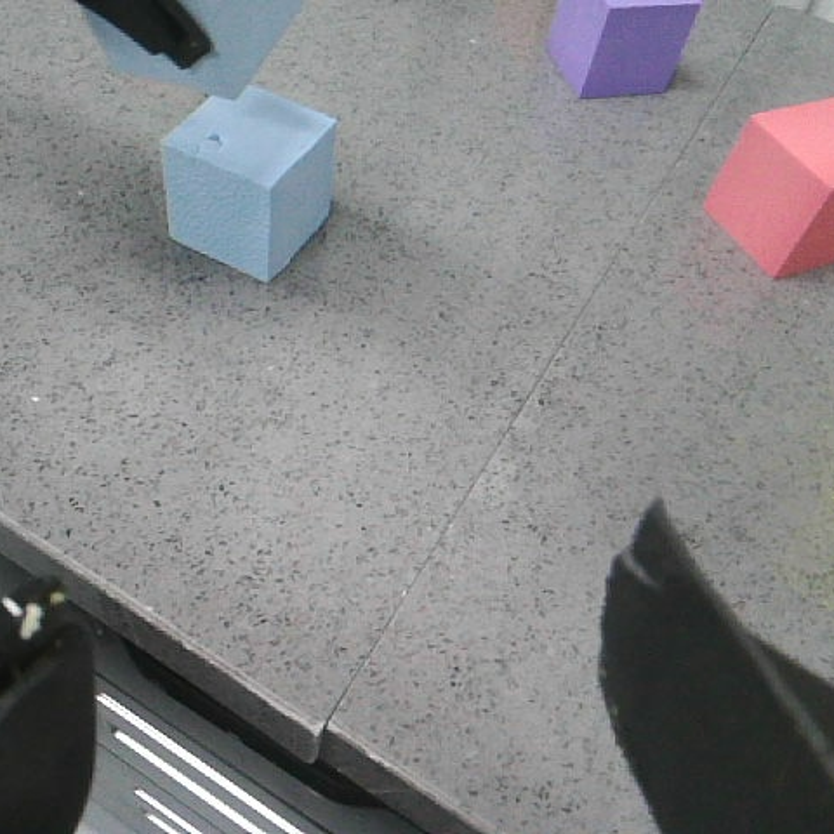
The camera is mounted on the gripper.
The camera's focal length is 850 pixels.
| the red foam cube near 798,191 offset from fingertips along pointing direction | 0.34 meters |
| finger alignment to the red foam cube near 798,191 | Right 0.23 meters; up 0.02 meters |
